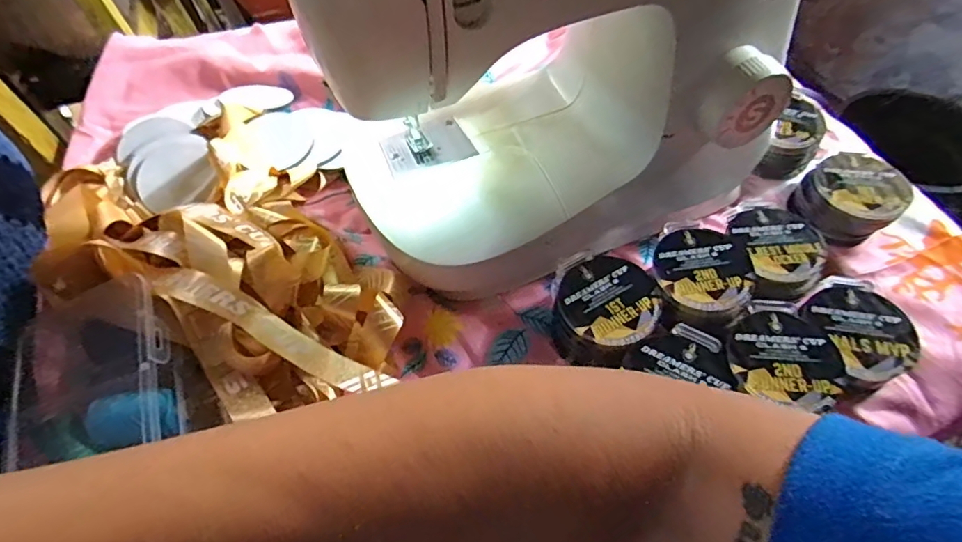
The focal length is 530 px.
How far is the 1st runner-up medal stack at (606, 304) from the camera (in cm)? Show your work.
Edges: (606, 255), (606, 367)
Actual span: about 8.7 cm
Span in pixels = 367 - 255 = 112 px
Depth = focal length * actual span / span in pixels = 530 * 8.7 / 112 = 41.2 cm
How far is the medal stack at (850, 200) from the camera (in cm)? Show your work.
Edges: (816, 164), (890, 224)
Actual span: about 8.4 cm
Span in pixels = sqrt((890 - 816)^2 + (224 - 164)^2) = 95 px
Depth = focal length * actual span / span in pixels = 530 * 8.4 / 95 = 46.9 cm
